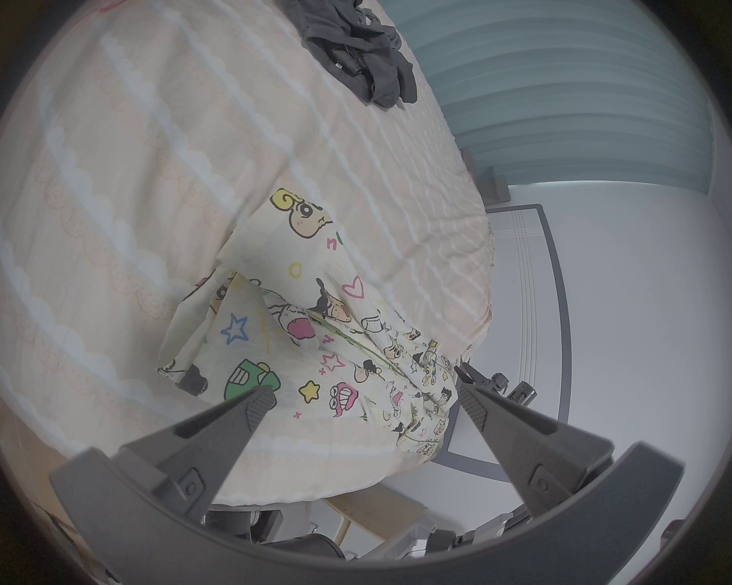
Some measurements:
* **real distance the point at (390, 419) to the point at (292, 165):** 37 centimetres
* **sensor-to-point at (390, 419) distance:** 29 centimetres
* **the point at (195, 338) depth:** 10 centimetres
